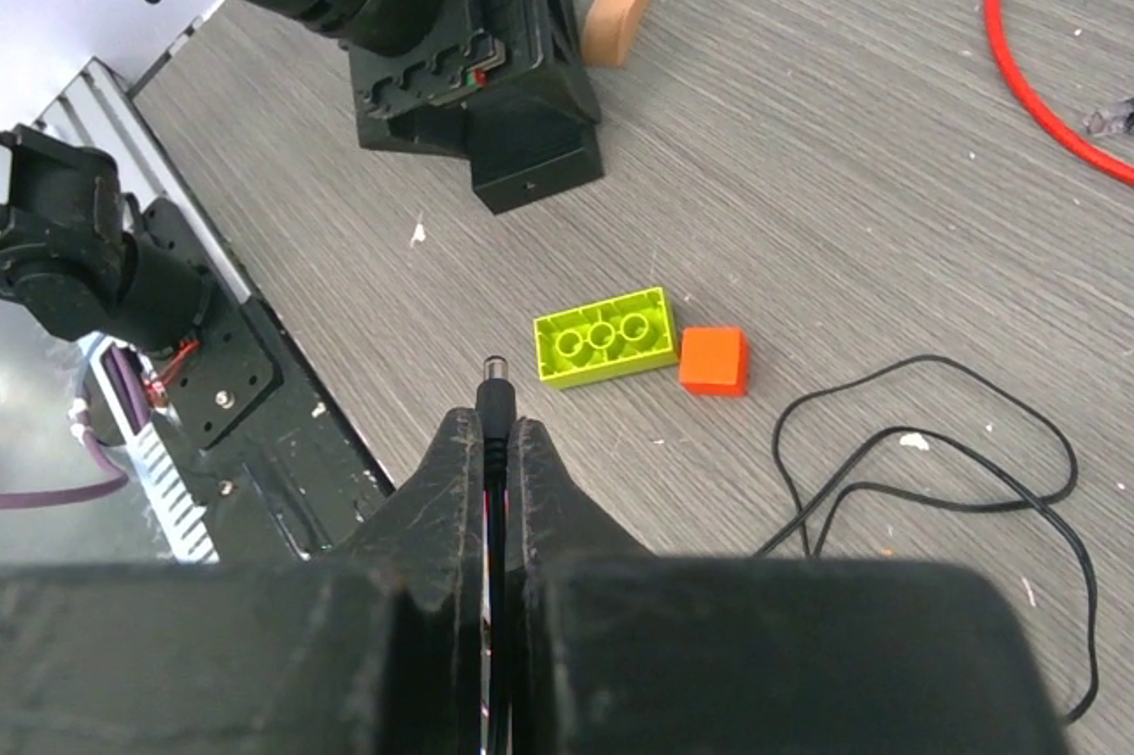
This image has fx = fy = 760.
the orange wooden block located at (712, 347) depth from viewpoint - 13 in
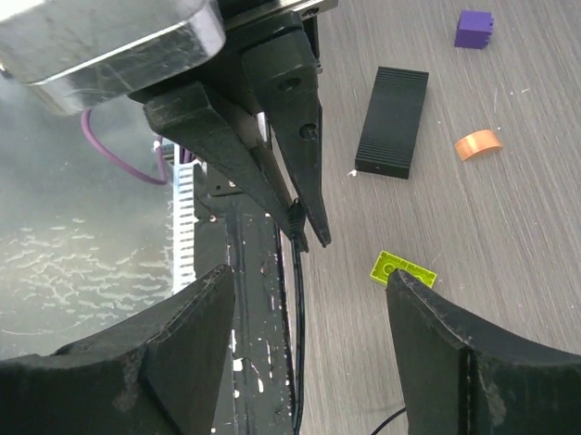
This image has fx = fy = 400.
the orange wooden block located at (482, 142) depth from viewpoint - 19 in
